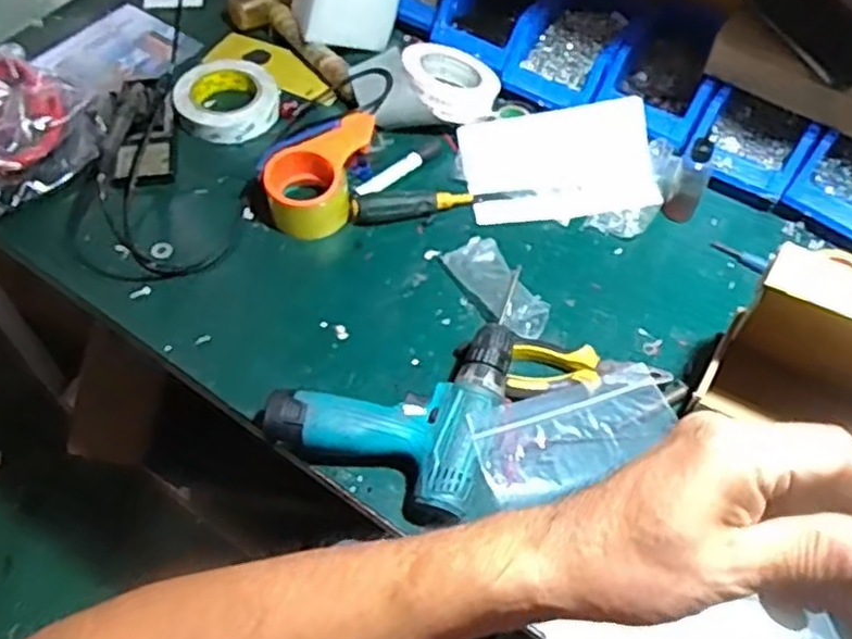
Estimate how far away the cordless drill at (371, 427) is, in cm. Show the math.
Opposite edges: (268, 399), (504, 399)
Actual span ≈ 21.8 cm
Span in pixels = 504 − 268 = 236 px
Focal length ≈ 740 px
Distance = focal length × actual span / span in pixels = 740 × 21.8 / 236 = 68.4 cm
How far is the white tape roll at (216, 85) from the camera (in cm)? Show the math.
Opposite edges: (172, 100), (280, 100)
Actual span ≈ 13.0 cm
Span in pixels = 280 − 172 = 108 px
Distance = focal length × actual span / span in pixels = 740 × 13.0 / 108 = 89.1 cm
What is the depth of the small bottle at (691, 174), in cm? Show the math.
Opposite edges: (709, 134), (674, 222)
Actual span ≈ 10.0 cm
Span in pixels = √((709 − 674)² + (222 − 134)²) = 95 px
Distance = focal length × actual span / span in pixels = 740 × 10.0 / 95 = 77.9 cm
